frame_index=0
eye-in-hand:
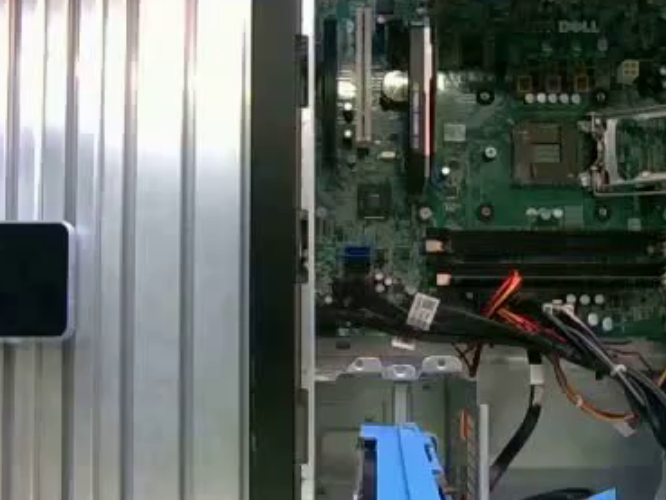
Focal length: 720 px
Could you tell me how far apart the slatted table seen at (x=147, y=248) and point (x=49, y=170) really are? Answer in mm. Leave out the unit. 84
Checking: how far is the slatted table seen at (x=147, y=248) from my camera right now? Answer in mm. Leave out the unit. 484
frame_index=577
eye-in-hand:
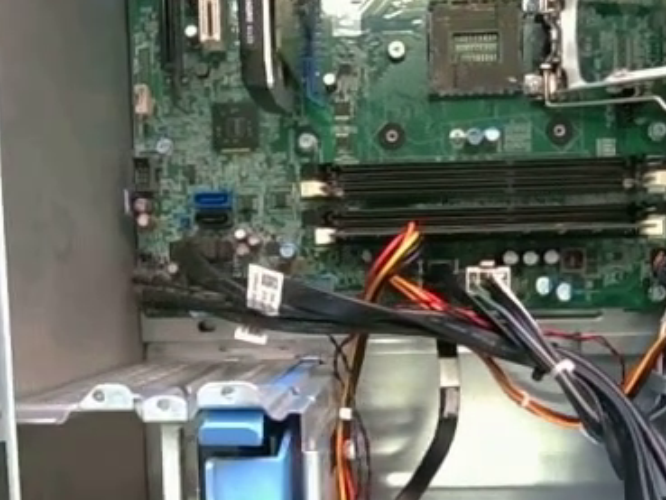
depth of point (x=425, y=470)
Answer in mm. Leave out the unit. 291
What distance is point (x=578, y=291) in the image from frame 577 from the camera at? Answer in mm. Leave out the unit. 319
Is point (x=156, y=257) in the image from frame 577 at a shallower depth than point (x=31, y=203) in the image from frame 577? Nope
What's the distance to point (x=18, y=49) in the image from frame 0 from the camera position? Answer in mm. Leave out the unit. 507
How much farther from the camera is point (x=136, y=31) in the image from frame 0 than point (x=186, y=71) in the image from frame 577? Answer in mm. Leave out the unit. 165
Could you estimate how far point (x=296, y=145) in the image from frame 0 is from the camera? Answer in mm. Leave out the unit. 311
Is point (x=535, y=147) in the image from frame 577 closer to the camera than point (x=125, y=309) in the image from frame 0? Yep
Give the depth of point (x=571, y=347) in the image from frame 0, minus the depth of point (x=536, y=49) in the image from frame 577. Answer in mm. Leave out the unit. 67
